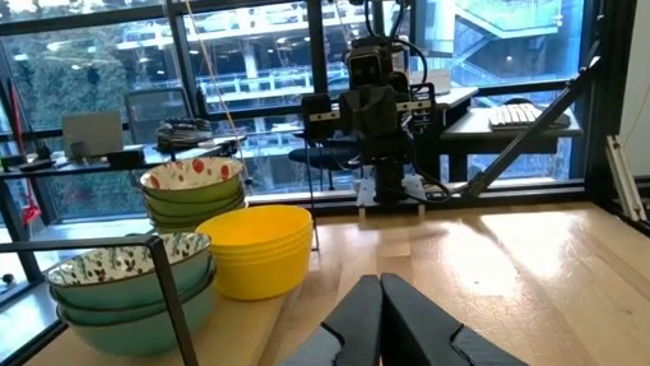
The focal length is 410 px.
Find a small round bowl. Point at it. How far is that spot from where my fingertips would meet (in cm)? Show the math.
Where the fingertips would meet: pixel (381, 294), depth ≈ 11.0 cm
Small round bowl: pixel (187, 190), depth ≈ 46.0 cm
Forward = object depth - fingertip depth = 46.0 - 11.0 = 35.0 cm
Right of the fingertips ≈ -18.3 cm
Down from the fingertips ≈ -5.4 cm
Distance = √(forward² + right² + down²) = √(35.0² + (-18.3)² + (-5.4)²) = 39.9 cm
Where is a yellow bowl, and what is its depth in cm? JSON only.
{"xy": [250, 228], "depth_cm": 45.4}
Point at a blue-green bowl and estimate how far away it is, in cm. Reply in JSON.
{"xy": [139, 338], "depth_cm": 29.5}
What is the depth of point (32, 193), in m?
3.378
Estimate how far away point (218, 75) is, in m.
3.193
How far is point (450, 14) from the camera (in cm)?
300.6
